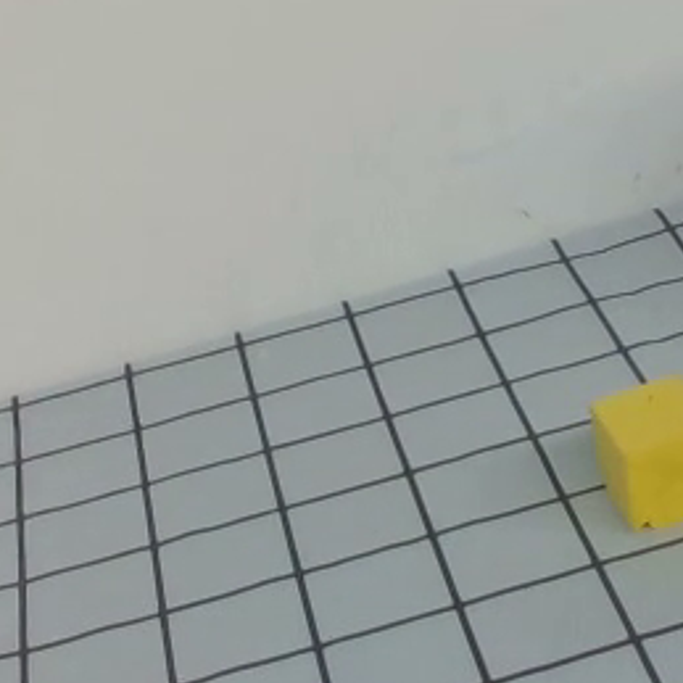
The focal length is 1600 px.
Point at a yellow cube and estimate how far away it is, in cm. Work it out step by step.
Position in the image: (657, 431)
Edges: (641, 387), (682, 520)
Apparent size = sqrt((682 - 641)**2 + (520 - 387)**2) = 139 px
True size ~ 4.8 cm
Distance from the camera = focal length * true size / apparent size = 1600 * 4.8 / 139 = 55.3 cm
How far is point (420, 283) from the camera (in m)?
0.711
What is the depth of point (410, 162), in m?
0.683
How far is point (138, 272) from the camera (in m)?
0.671
